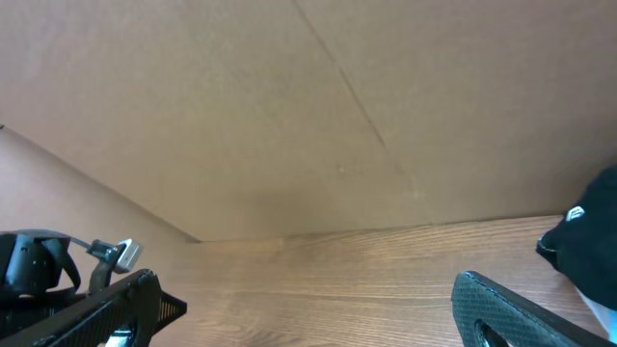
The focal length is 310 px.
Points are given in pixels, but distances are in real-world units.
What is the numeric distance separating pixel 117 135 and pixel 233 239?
0.480 m

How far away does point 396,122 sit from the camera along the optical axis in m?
0.461

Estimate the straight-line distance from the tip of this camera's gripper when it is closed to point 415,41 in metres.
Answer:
0.350

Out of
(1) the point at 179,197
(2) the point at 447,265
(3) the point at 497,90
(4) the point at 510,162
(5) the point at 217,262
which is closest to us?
(3) the point at 497,90

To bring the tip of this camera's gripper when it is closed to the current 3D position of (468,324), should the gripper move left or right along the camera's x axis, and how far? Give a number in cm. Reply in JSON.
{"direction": "right", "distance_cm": 4.6}

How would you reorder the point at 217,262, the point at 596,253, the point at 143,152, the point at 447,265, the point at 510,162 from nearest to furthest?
1. the point at 596,253
2. the point at 510,162
3. the point at 447,265
4. the point at 143,152
5. the point at 217,262

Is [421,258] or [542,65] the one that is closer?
[542,65]

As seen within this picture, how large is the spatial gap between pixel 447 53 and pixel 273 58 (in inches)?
8.65

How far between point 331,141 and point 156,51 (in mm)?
301

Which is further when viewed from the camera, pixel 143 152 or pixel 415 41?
pixel 143 152

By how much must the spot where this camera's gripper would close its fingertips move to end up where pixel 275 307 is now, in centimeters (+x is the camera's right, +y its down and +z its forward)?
(-7.1, 28.4, 63.8)

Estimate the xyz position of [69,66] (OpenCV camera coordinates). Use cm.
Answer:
(-41.3, -18.4, 54.2)

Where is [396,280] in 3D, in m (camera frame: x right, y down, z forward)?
(0.178, 0.213, 0.610)

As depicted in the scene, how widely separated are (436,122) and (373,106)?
0.301 ft

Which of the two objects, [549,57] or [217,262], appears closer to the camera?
[549,57]

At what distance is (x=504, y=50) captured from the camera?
1.138 ft

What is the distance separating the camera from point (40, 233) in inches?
14.17

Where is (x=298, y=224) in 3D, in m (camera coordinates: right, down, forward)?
(-0.019, 0.133, 0.801)

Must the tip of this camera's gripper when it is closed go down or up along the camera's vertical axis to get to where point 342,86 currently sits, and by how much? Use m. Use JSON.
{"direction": "up", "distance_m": 0.154}

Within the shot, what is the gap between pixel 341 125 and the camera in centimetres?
49.2

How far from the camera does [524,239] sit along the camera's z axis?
1.740 ft

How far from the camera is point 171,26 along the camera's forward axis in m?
0.421

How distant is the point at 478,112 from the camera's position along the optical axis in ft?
1.361

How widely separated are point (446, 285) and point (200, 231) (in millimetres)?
770

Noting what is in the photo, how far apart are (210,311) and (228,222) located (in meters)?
0.245

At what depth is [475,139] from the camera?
17.71 inches

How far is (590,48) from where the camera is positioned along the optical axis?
1.072ft
